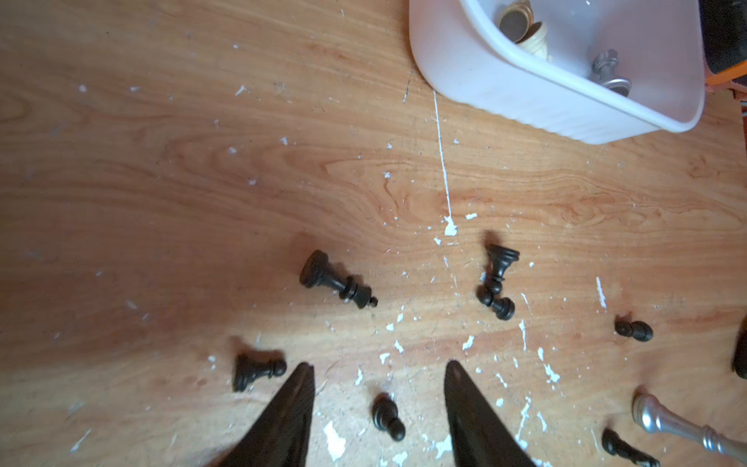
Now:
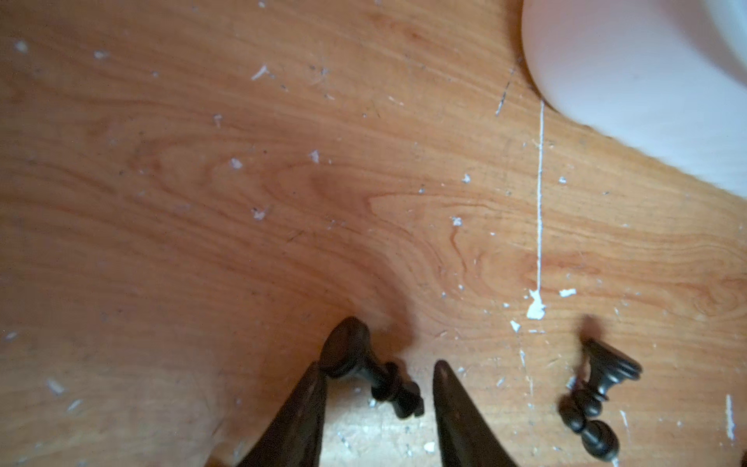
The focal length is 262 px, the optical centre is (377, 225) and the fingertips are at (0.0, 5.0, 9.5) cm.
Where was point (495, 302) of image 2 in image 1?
[421, 226]
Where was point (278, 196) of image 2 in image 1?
[264, 169]
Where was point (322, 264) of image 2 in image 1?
[299, 210]
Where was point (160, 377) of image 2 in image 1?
[199, 293]
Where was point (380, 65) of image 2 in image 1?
[320, 78]
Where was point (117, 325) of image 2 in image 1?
[166, 261]
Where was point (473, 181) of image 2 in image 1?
[394, 148]
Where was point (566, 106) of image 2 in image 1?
[445, 92]
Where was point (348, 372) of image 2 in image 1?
[316, 284]
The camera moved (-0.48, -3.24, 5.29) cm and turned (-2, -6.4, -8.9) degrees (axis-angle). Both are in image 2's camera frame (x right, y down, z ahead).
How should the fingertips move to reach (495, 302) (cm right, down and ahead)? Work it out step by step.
In image 1: (421, 226)
Lens distortion: small
With the camera's turn undone = (421, 226) rotated by (2, 6.4, 8.9) degrees = (452, 226)
Disparity in y = 226 - 302 = -76 px
Pixels from centre = 226 - 225 = 1 px
Depth = (focal length * move down - pixels from centre * move ahead) / disparity = (262 * (-3.24) - 1 * 5.29) / (-76) = (-848.88 - 5.29) / (-76) = -854.17 / (-76) = 11.2 cm
Right of the camera: about 5.0 cm
Down from the camera: about 3.1 cm
From the fingertips = (right, down, depth) - fingertips = (5.0, 3.1, 11.2) - (0.0, 5.0, 9.5) = (5.0, -1.9, 1.7) cm
If I closed now, would that point be between the fingertips? no
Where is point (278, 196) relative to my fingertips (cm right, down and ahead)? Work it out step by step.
In image 1: (264, 169)
Lens distortion: small
With the camera's turn undone = (264, 169) rotated by (2, 6.4, 8.9) degrees = (307, 148)
Disparity in y = 148 - 196 = -48 px
Pixels from centre = 148 - 225 = -77 px
Depth = (focal length * move down - pixels from centre * move ahead) / disparity = (262 * (-3.24) - (-77) * 5.29) / (-48) = (-848.88 - (-407.33)) / (-48) = -441.55 / (-48) = 9.2 cm
Right of the camera = (x - centre x) * depth / focal length = (278 - 377) * 9.2 / 262 = -3.5 cm
Down from the camera = (y - centre y) * depth / focal length = (196 - 225) * 9.2 / 262 = -1.0 cm
From the fingertips = (right, down, depth) - fingertips = (-3.5, -1.0, 9.2) - (0.0, 5.0, 9.5) = (-3.5, -6.0, -0.3) cm
If I closed now, would that point be between the fingertips? no
